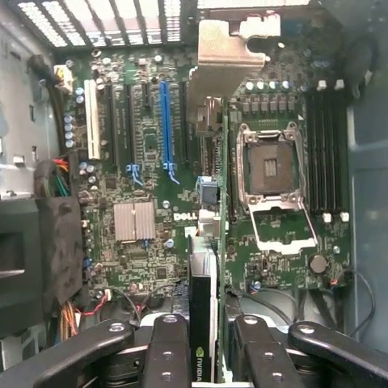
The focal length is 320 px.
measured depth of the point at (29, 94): 29.2 cm.
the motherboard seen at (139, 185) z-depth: 36.0 cm.
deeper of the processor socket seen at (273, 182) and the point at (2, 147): The processor socket seen at (273, 182).
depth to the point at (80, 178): 35.6 cm.
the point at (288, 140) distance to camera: 36.4 cm.
